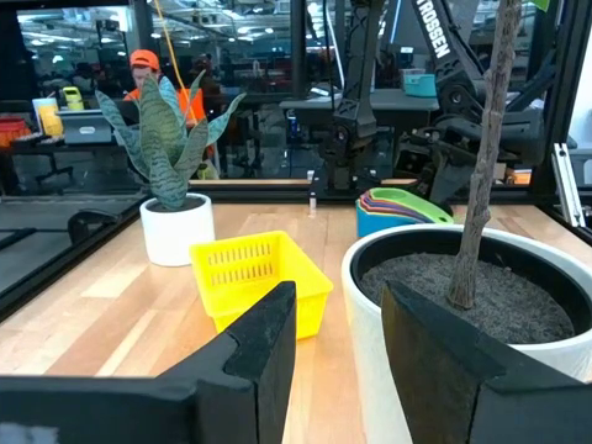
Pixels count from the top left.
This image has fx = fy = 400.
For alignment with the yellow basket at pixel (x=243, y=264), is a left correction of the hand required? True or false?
true
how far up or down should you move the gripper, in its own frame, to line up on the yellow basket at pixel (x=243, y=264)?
Down 0.149 meters.
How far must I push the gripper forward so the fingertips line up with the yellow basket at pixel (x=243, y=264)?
About 0.334 meters.
